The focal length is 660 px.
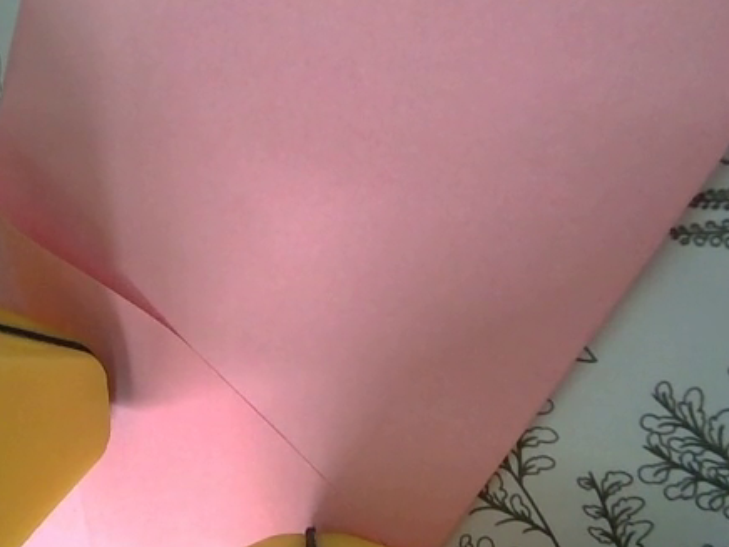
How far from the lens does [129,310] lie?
98 millimetres

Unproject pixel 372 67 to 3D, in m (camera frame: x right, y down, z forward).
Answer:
(0.001, -0.024, 0.077)

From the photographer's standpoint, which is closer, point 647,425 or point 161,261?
point 647,425

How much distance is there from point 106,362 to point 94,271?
0.015 m

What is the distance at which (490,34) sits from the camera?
0.234 feet

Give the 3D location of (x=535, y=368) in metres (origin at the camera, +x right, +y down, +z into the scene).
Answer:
(0.019, 0.011, 0.074)

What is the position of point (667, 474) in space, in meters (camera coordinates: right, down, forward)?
(0.032, 0.021, 0.070)

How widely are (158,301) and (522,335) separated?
0.174 ft

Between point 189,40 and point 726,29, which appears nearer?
point 726,29

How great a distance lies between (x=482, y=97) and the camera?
0.238ft

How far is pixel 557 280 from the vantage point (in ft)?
0.236

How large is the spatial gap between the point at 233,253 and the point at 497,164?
0.037 m

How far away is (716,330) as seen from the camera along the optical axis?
0.067 metres

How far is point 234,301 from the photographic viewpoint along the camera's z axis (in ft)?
0.294

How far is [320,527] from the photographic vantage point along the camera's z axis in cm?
8.9

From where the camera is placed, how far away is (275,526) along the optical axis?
9.2 centimetres

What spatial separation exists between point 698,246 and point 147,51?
0.238ft

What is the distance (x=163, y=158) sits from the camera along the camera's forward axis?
0.091 metres

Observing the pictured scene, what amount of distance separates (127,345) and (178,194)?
2.6cm

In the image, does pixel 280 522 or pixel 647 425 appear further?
pixel 280 522

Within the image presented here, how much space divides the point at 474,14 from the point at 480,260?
0.026 meters
